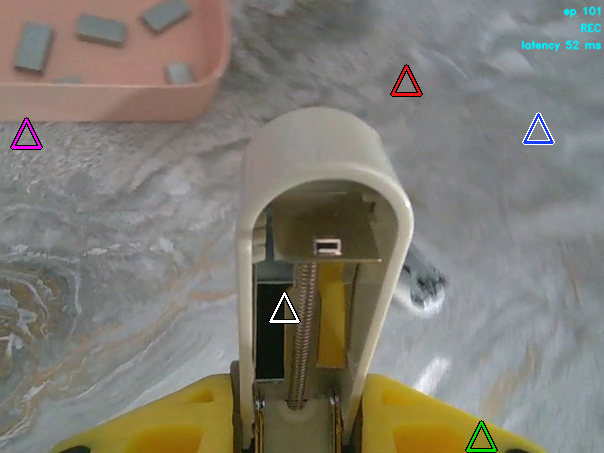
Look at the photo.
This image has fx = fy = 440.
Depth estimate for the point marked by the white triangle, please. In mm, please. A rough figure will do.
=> 72 millimetres
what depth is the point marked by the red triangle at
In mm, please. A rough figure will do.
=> 278 millimetres
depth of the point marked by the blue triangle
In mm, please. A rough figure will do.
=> 296 millimetres
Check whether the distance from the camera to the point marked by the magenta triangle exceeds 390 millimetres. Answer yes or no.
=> no
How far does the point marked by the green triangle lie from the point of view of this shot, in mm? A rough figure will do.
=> 66 millimetres
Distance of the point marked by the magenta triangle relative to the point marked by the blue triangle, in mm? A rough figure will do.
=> 306 millimetres
